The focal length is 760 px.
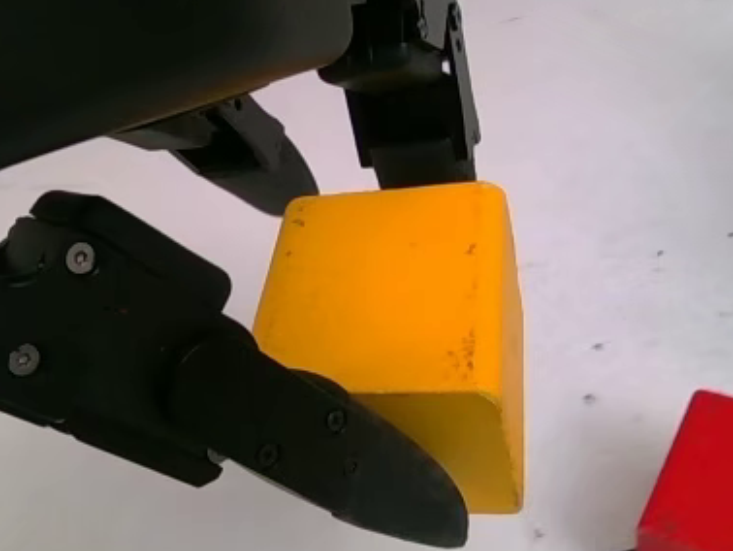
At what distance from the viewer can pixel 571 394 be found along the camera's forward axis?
0.279 metres

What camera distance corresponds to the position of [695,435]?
207 mm

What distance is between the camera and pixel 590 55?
390mm

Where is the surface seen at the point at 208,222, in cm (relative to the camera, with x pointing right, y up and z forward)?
(-7.9, 2.7, 37.3)

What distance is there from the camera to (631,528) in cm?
24.8

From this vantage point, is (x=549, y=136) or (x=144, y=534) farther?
(x=549, y=136)

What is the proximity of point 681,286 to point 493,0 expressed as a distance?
0.730 ft

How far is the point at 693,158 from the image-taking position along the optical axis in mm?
336

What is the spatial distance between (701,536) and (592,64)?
0.258 meters

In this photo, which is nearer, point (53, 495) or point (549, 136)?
point (53, 495)

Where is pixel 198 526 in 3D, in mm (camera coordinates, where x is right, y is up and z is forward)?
(-61, -90, 275)

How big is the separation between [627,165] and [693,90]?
57 mm

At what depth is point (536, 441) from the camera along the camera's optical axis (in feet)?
0.887

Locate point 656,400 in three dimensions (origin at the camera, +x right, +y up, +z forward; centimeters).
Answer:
(9.7, -4.2, 27.2)

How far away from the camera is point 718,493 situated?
197 millimetres

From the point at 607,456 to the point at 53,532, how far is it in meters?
0.203

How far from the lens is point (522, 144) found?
362mm

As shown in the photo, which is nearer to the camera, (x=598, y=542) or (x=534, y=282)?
(x=598, y=542)

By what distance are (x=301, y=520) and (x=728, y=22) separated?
0.311m

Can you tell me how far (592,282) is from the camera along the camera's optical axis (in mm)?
307

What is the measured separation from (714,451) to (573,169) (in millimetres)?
169
